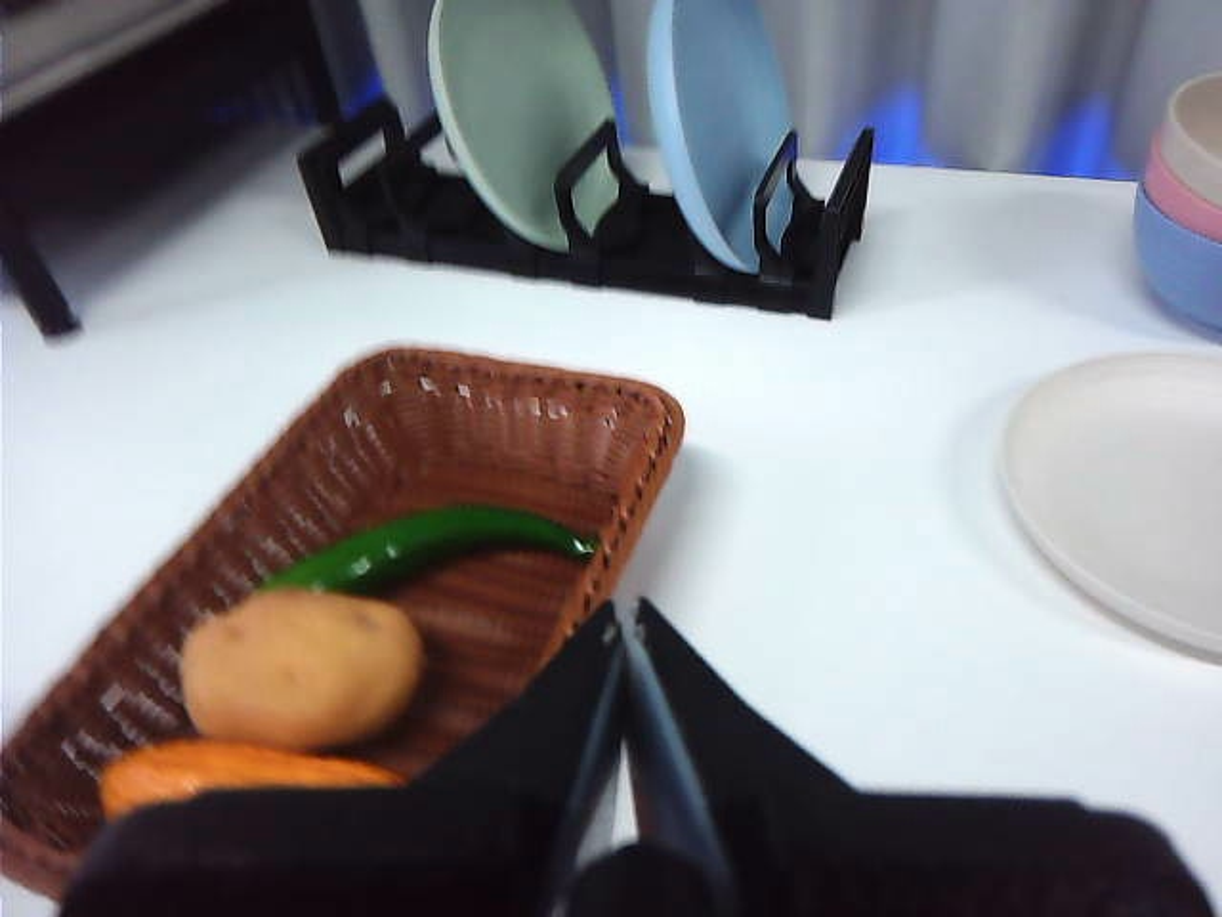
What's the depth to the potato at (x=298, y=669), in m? approximately 0.321 m
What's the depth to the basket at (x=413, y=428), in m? approximately 0.482 m
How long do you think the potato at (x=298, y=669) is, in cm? approximately 8.8 cm
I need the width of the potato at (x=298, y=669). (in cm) approximately 5.8 cm
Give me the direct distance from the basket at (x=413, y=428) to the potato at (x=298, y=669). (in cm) approximately 18.6 cm
